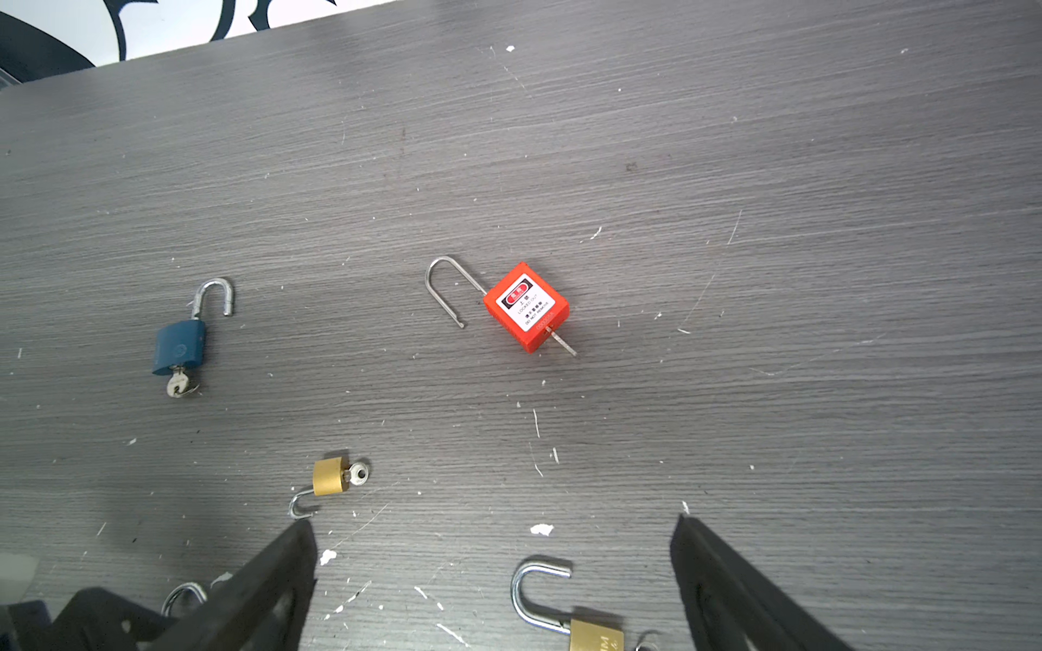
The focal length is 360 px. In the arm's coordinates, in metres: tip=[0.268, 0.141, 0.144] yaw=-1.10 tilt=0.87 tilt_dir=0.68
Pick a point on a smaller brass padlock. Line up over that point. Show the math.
Smaller brass padlock: pixel (330, 476)
Going straight down, the gripper lands at: (548, 506)
Offset right in the image ≈ -0.139 m
Offset up in the image ≈ 0.017 m
Image right, in the arm's axes = (cos(yaw), sin(yaw)) = (cos(-1.10), sin(-1.10)) = (0.454, -0.891)
Image up, in the arm's axes = (-sin(yaw), cos(yaw)) = (0.891, 0.454)
Move = offset right · image right + offset up · image up = -0.139 · (0.454, -0.891) + 0.017 · (0.891, 0.454) = (-0.048, 0.132) m
New position = tip + move = (0.268, 0.141) + (-0.048, 0.132) = (0.220, 0.273) m
Length of the move = √((-0.048)² + 0.132²) = 0.140 m
Lined up before moving (within 0.02 m)? 0.140 ≥ 0.02, so no
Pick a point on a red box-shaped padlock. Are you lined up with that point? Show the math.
Red box-shaped padlock: pixel (527, 307)
Going straight down, the gripper lands at: (548, 506)
Offset right in the image ≈ -0.005 m
Offset up in the image ≈ 0.113 m
Image right, in the arm's axes = (cos(yaw), sin(yaw)) = (cos(-1.10), sin(-1.10)) = (0.454, -0.891)
Image up, in the arm's axes = (-sin(yaw), cos(yaw)) = (0.891, 0.454)
Move = offset right · image right + offset up · image up = -0.005 · (0.454, -0.891) + 0.113 · (0.891, 0.454) = (0.098, 0.056) m
New position = tip + move = (0.268, 0.141) + (0.098, 0.056) = (0.366, 0.197) m
Length of the move = √(0.098² + 0.056²) = 0.113 m
Lined up (within 0.02 m)? 0.113 ≥ 0.02, so no
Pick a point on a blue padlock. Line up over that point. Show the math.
Blue padlock: pixel (179, 346)
Going straight down, the gripper lands at: (548, 506)
Offset right in the image ≈ -0.283 m
Offset up in the image ≈ 0.109 m
Image right, in the arm's axes = (cos(yaw), sin(yaw)) = (cos(-1.10), sin(-1.10)) = (0.454, -0.891)
Image up, in the arm's axes = (-sin(yaw), cos(yaw)) = (0.891, 0.454)
Move = offset right · image right + offset up · image up = -0.283 · (0.454, -0.891) + 0.109 · (0.891, 0.454) = (-0.031, 0.302) m
New position = tip + move = (0.268, 0.141) + (-0.031, 0.302) = (0.237, 0.443) m
Length of the move = √((-0.031)² + 0.302²) = 0.304 m
Lined up before moving (within 0.02 m)? 0.304 ≥ 0.02, so no
